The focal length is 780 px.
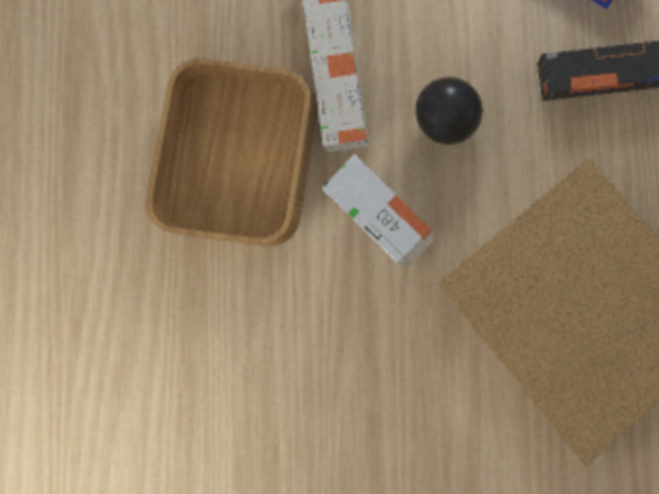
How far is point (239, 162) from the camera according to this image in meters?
0.803

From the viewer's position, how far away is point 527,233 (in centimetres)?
72.9

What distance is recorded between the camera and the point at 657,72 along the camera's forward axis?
71.3cm

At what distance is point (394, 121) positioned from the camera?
78.5 cm

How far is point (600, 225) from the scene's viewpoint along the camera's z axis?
2.361 ft

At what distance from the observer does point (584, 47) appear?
0.760 metres

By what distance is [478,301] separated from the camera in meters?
0.733

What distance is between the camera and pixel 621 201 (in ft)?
2.355

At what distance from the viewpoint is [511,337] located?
0.728 m
